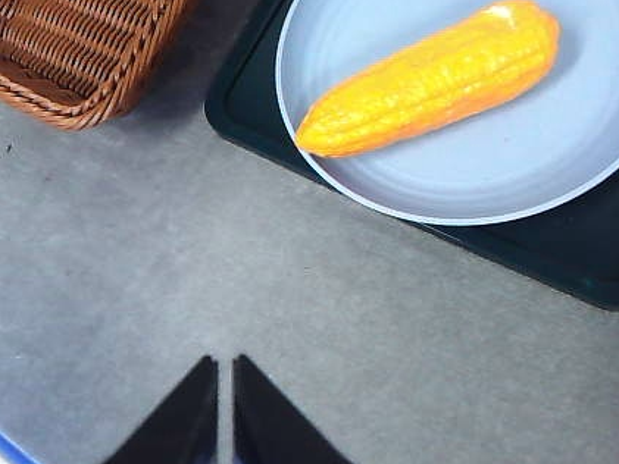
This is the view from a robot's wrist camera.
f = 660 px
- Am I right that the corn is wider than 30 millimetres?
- Yes.
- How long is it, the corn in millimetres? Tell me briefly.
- I'd say 135 millimetres.
